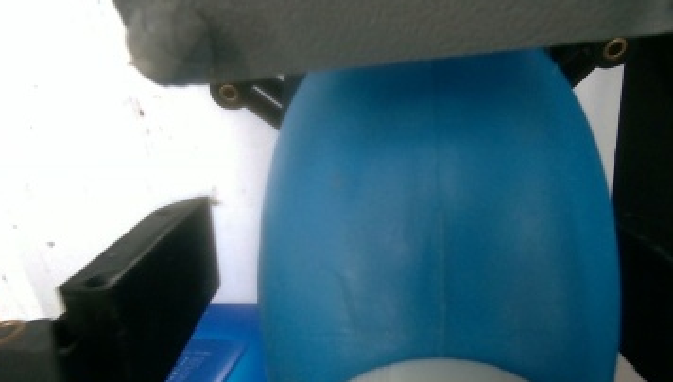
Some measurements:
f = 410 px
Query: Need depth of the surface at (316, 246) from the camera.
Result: 6.6 cm
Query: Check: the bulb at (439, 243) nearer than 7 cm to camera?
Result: Yep
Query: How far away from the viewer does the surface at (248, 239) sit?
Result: 29.8 cm
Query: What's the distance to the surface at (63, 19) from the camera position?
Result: 26.8 cm
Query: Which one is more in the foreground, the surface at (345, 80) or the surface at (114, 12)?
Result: The surface at (345, 80)
